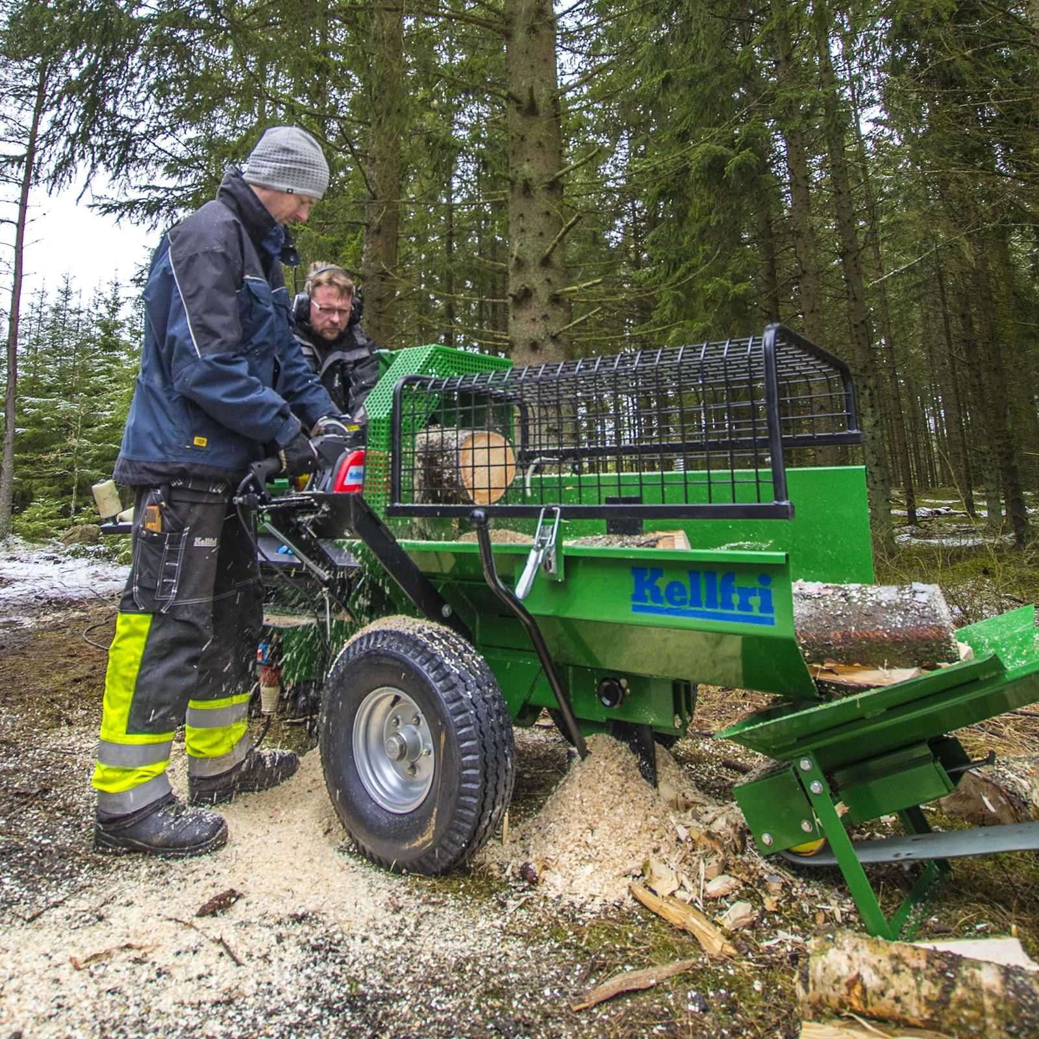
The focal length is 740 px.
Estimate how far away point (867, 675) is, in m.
2.273
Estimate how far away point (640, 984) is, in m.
1.790
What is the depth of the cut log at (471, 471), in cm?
275.8
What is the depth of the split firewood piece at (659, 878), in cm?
221.1
